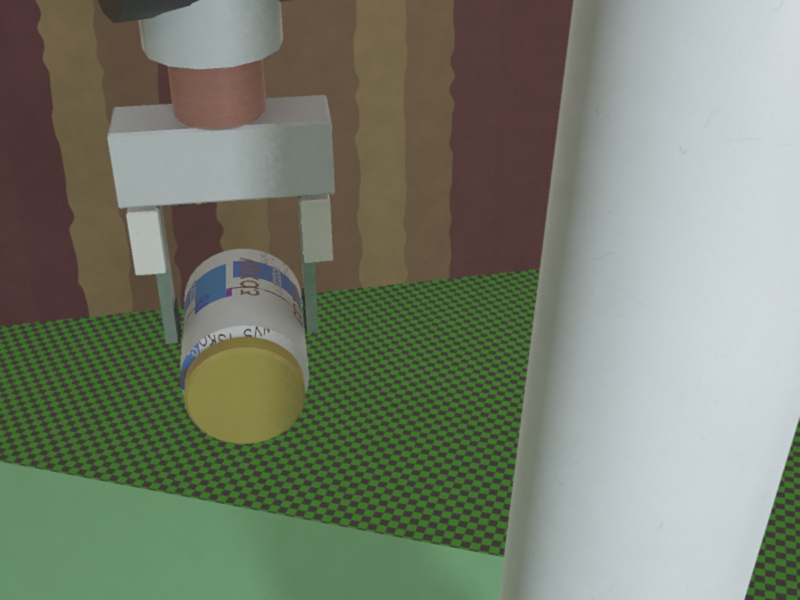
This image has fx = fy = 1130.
> how far between the spot at pixel (477, 447) and the jar near (243, 347)
[centimeters] Number only.
162.5
> So how far away from us is the spot at pixel (477, 447) in this picture in centimeters? Number only.
223.7
> If I'm looking through this camera, how far away is the spot at pixel (706, 456) in centimeters? Number only.
28.4
> depth of the spot at pixel (110, 300) relative to the spot at pixel (299, 308), how much more
[centimeters] Number only.
195.2
> Depth-wise, which is further back, the spot at pixel (723, 389) or the jar near (243, 347)?
jar near (243, 347)
> Say whether the spot at pixel (541, 517) is located less than 10 cm from the camera that shot this. True or false?
false
> Say whether the spot at pixel (688, 13) is located less than 10 cm from the camera that shot this. True or false?
false
